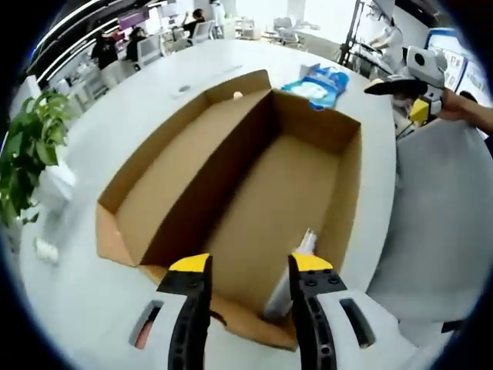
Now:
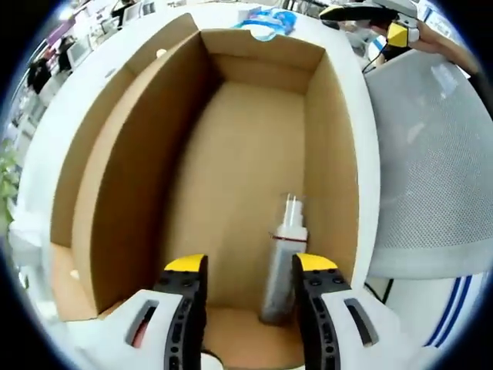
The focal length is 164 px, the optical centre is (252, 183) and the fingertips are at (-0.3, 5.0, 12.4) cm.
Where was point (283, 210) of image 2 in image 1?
[302, 238]
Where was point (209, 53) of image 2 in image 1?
[276, 109]
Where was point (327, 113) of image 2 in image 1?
[351, 176]
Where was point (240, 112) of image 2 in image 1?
[290, 161]
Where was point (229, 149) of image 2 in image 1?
[276, 187]
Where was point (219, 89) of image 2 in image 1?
[278, 138]
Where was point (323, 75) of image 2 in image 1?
[354, 144]
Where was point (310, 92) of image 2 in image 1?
[344, 156]
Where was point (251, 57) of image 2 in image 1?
[306, 119]
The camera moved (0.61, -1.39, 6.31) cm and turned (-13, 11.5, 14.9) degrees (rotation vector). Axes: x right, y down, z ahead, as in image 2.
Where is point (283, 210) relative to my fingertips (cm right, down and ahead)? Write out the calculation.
Match in image 1: (302, 238)
Lens distortion: too large to triangulate
Estimated depth ≈ 14.6 cm
Right of the camera = (x − centre x) × depth ÷ focal length = (283 − 252) × 14.6 ÷ 164 = 2.8 cm
Down from the camera = (y − centre y) × depth ÷ focal length = (210 − 183) × 14.6 ÷ 164 = 2.4 cm
From the fingertips = (right, down, depth) − fingertips = (2.8, 2.4, 14.6) − (-0.3, 5.0, 12.4) = (3.1, -2.6, 2.2) cm
Would the fingertips close on that exact spot? no
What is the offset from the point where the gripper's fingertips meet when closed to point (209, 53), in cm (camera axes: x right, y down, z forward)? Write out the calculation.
Match in image 1: (276, 109)
Lens distortion: too large to triangulate
Estimated depth ≈ 15.3 cm
Right of the camera ≈ -5.4 cm
Down from the camera ≈ -16.5 cm
From the fingertips = (right, down, depth) − fingertips = (-5.4, -16.5, 15.3) − (-0.3, 5.0, 12.4) = (-5.1, -21.5, 2.9) cm
Would the fingertips close on that exact spot? no
